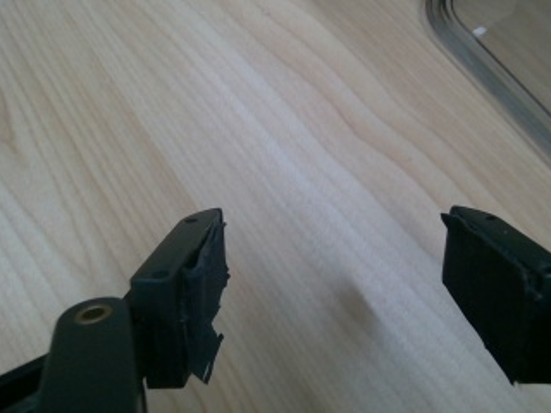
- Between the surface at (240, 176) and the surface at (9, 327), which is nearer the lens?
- the surface at (9, 327)
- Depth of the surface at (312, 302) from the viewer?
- 12.3 centimeters
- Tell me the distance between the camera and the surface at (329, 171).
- 14.2 centimeters
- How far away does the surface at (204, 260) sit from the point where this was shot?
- 7.6 centimeters
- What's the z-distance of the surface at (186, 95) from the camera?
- 14.6 centimeters
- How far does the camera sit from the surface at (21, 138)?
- 13.1 centimeters
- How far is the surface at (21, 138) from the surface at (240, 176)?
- 7.3 centimeters
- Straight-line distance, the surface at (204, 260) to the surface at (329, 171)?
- 7.9 centimeters
